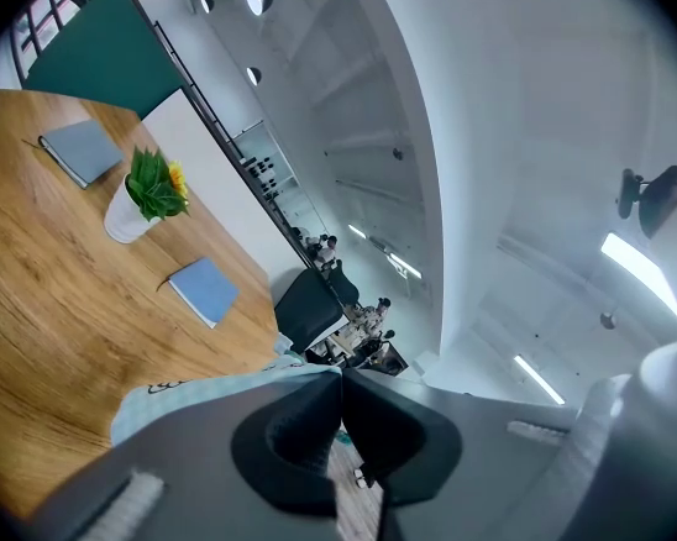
What's farther from the viewpoint: pixel (461, 261) or pixel (386, 264)? -> Pixel (386, 264), I'd say.
What's farther from the viewpoint: pixel (446, 232) or pixel (374, 273)? -> Pixel (374, 273), I'd say.
What's farther from the viewpoint: pixel (187, 340) or pixel (199, 314)? -> Pixel (199, 314), I'd say.
how far is pixel (199, 314) from pixel (246, 159) in real life
No need to be exact. -> Best guess: 6.1 m.
How far away does pixel (246, 159) sit from the point where this was shot? No need to be exact. -> I'd estimate 4.8 m.
Length of the straight line joining pixel (386, 264) and pixel (374, 273)? No need to be exact. -> It comes to 0.4 m.
